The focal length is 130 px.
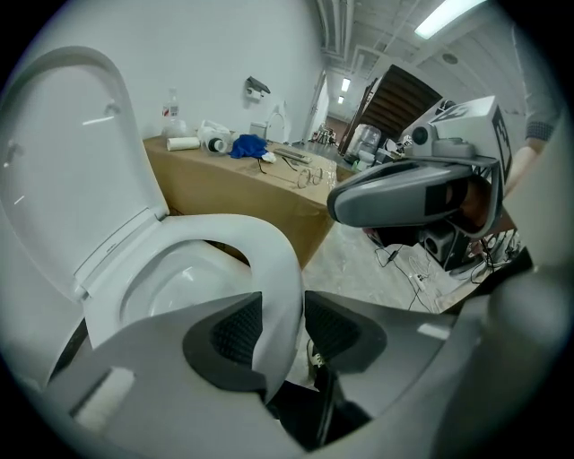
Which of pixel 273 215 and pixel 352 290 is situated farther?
pixel 352 290

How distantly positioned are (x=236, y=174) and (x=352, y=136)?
4409 mm

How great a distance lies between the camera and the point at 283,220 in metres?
0.29

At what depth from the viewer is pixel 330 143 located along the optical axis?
4715 millimetres

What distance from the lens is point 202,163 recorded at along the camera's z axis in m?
0.28

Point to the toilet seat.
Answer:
(265, 243)

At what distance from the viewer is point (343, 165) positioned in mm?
2735

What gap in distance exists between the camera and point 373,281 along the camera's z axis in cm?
94.7

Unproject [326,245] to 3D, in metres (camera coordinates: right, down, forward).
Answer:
(0.377, 0.165, 1.130)

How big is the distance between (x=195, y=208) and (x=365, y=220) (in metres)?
0.42

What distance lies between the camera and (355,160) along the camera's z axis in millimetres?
2962

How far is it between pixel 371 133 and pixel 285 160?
12.055ft

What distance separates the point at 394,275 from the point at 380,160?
188.6cm

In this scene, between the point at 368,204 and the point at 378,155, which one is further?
the point at 378,155

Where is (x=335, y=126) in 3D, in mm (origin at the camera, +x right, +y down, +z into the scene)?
(2040, -3814, 4267)

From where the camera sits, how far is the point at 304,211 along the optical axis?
0.26 metres

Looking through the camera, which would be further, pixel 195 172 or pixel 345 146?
pixel 345 146

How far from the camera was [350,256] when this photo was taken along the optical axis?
1.10 metres
